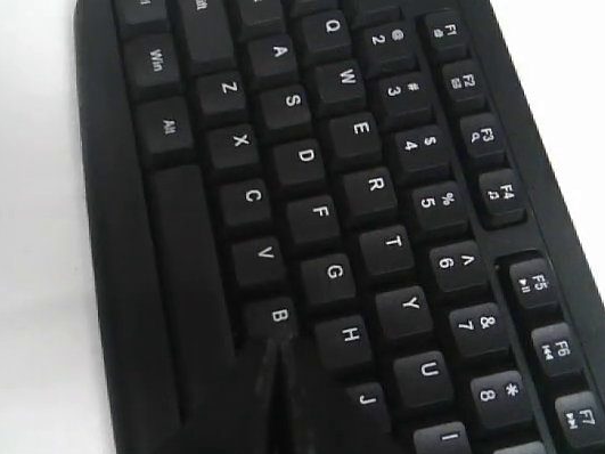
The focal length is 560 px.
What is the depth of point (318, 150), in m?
0.174
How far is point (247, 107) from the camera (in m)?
0.181
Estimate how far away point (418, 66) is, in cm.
18.3
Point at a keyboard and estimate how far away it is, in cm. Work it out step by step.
Pixel: (320, 170)
Opposite edges: (96, 273), (589, 273)
Size in the image = 589 - 96 = 493 px
Physical size ≈ 14.7 cm
Distance = focal length * physical size / size in the image = 560 * 14.7 / 493 = 16.7 cm
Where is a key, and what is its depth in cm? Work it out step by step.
Pixel: (209, 50)
Opposite edges: (183, 38), (229, 30)
Size in the image = sqrt((229 - 183)^2 + (38 - 30)^2) = 47 px
Physical size ≈ 1.5 cm
Distance = focal length * physical size / size in the image = 560 * 1.5 / 47 = 17.9 cm
